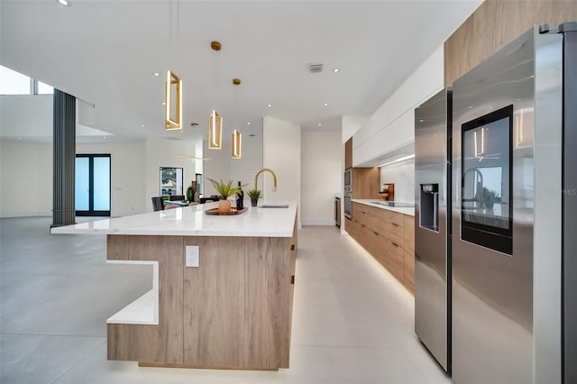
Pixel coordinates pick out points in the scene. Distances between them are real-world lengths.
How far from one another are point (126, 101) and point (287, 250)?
5.95m

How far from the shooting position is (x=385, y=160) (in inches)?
171

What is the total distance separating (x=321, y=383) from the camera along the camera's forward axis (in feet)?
4.68

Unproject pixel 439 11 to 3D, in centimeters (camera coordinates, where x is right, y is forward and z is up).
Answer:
(160, 263, 191)

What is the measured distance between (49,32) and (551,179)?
16.2 feet

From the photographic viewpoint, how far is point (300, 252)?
170 inches

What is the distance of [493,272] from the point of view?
113 centimetres

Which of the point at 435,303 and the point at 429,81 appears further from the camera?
the point at 429,81

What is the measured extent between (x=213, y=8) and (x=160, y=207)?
363 centimetres

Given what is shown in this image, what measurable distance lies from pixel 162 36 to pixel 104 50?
1083mm

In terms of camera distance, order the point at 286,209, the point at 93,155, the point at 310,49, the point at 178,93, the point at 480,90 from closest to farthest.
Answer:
the point at 480,90, the point at 178,93, the point at 286,209, the point at 310,49, the point at 93,155

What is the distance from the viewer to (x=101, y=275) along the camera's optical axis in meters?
3.20

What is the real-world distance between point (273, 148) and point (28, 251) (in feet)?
17.4

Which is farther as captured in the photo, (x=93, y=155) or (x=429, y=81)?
(x=93, y=155)

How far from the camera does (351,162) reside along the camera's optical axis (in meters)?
5.59

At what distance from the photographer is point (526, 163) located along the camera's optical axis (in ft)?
3.23

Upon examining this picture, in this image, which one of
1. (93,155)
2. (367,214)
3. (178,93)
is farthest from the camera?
(93,155)

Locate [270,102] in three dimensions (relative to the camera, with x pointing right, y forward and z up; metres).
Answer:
(-0.39, 5.47, 1.98)

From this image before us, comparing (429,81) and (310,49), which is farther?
(310,49)

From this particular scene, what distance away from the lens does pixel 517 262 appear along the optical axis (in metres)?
1.01

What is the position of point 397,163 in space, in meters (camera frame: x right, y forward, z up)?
(1.95, 4.46, 0.51)

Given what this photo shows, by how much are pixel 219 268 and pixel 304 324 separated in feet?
3.37

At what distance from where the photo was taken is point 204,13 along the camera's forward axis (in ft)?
8.79
